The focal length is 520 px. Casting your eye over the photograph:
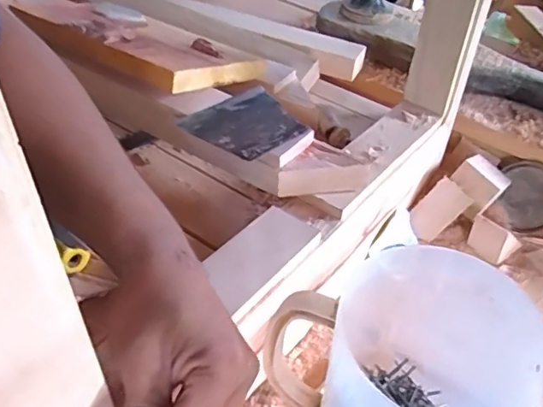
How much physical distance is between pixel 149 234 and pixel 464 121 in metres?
0.554

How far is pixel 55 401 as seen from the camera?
0.260m

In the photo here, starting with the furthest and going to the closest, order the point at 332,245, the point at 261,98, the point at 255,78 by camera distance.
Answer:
the point at 255,78 > the point at 261,98 > the point at 332,245

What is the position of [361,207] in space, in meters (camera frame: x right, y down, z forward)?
(0.090, 0.004, 0.512)

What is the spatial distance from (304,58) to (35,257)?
0.567 m

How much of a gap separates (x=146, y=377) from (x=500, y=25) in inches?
38.80

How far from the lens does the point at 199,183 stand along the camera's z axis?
1.890ft

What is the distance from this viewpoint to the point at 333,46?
30.72 inches

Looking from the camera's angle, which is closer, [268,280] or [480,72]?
[268,280]

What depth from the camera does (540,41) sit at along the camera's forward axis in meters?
0.883

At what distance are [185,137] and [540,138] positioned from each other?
0.476m

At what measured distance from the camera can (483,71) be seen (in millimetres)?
752

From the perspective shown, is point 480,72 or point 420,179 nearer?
point 420,179

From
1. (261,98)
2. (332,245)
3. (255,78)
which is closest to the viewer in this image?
(332,245)

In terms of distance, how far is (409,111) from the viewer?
62.5cm

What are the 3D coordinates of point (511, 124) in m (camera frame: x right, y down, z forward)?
(0.337, -0.111, 0.707)

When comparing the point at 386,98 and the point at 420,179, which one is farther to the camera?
the point at 386,98

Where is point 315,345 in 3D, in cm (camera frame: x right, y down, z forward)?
(4.7, 14.9, 53.8)

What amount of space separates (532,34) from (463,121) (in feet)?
1.102

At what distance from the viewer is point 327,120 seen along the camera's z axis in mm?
640

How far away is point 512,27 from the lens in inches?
38.11

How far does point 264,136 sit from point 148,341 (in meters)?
0.253

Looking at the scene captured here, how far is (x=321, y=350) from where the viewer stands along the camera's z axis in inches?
21.03
